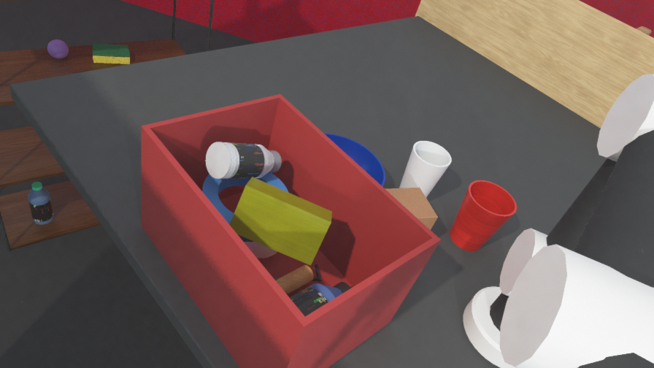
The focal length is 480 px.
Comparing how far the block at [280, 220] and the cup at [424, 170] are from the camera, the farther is the cup.
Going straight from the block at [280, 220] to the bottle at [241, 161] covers 0.094 m.
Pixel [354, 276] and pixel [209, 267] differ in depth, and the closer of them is pixel [209, 267].
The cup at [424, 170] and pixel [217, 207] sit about 0.344 m from each other.
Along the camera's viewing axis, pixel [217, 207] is 0.579 m out.
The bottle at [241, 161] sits 0.572 m from the camera.
